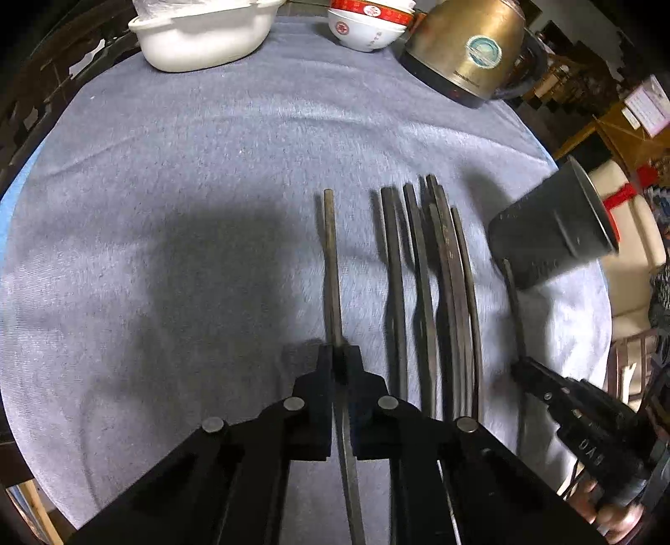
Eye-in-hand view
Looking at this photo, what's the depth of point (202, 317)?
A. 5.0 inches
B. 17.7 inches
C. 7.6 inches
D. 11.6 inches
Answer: A. 5.0 inches
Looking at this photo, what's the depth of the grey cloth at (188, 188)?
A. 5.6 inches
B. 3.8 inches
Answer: A. 5.6 inches
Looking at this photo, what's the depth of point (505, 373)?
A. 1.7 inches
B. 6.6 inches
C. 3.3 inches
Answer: B. 6.6 inches
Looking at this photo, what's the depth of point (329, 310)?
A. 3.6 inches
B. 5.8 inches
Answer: B. 5.8 inches
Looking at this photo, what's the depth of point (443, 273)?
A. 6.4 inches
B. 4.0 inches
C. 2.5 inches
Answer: A. 6.4 inches
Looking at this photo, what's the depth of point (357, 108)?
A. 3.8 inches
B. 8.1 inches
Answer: B. 8.1 inches
